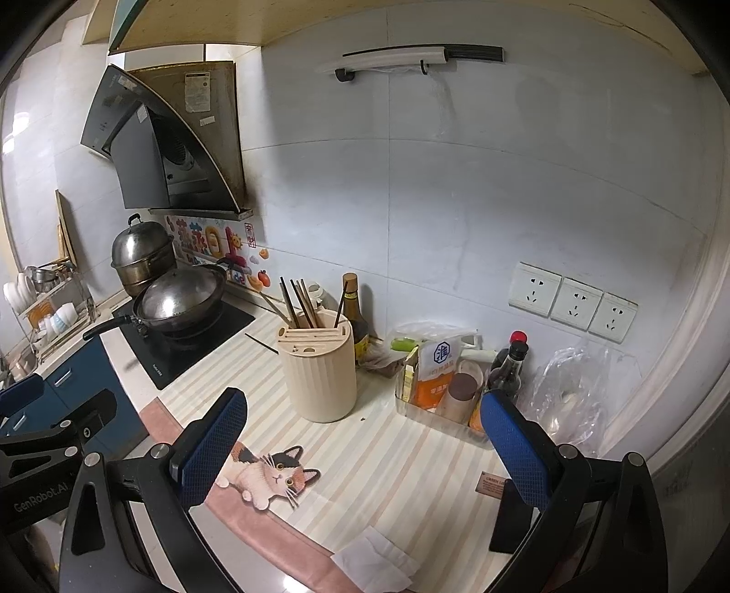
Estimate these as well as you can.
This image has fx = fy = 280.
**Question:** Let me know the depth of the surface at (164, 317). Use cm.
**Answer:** Roughly 61.4 cm.

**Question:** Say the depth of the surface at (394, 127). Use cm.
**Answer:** Roughly 40.9 cm from the viewpoint.

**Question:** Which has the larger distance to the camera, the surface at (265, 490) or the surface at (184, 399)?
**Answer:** The surface at (184, 399) is the more distant one.

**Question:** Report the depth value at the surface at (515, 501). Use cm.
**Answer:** About 33.7 cm.

